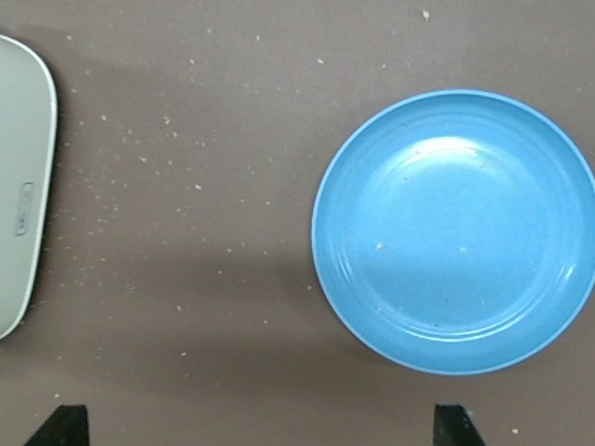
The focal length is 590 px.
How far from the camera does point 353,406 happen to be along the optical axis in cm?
44.8

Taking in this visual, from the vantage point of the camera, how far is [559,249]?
40.9 cm

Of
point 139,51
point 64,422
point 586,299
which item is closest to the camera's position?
point 64,422

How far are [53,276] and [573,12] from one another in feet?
1.411

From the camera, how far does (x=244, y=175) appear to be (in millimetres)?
432

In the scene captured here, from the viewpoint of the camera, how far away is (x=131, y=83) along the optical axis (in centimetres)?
42.9

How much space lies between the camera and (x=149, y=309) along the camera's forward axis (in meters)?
0.450

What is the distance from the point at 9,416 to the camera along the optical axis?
47.0 cm

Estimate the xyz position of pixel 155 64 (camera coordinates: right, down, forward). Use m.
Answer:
(-0.105, -0.118, 0.426)

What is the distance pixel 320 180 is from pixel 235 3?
142 millimetres

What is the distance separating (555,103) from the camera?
410mm

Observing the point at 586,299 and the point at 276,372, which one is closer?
the point at 586,299

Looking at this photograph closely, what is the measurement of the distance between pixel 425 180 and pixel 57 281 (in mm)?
289

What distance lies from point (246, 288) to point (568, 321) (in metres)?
0.229

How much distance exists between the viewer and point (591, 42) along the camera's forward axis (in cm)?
40.3

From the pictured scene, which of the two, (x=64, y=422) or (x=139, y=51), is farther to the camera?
(x=139, y=51)

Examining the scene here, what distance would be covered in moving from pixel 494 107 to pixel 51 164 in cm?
32.6

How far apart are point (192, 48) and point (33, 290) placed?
0.222 m

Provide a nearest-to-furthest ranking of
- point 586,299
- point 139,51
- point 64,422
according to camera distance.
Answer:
point 64,422 < point 586,299 < point 139,51

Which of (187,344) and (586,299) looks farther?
(187,344)

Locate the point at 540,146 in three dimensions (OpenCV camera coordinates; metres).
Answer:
(0.167, -0.053, 0.398)

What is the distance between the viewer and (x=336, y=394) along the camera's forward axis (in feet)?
1.470

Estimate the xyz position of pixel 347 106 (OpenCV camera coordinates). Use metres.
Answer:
(0.036, -0.085, 0.421)
